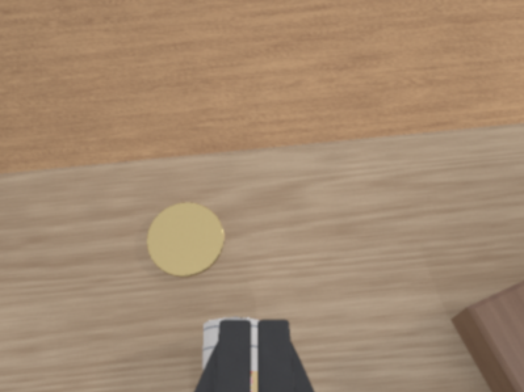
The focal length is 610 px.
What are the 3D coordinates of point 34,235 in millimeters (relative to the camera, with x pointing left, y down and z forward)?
(75, 13, 203)

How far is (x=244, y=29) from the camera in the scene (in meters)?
1.201

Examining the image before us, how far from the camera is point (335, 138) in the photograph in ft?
3.625

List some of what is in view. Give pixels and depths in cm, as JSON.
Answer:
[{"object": "coin", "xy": [185, 239], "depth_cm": 20.0}]

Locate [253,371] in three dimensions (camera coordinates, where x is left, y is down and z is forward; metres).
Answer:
(0.002, 0.048, 0.170)

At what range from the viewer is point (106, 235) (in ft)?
0.666

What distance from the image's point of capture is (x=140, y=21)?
121.3 centimetres

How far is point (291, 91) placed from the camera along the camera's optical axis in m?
1.145

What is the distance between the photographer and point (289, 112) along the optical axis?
3.695ft

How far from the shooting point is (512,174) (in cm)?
20.9

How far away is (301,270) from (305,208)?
0.071ft

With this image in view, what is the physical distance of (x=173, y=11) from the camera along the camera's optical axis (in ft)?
4.008
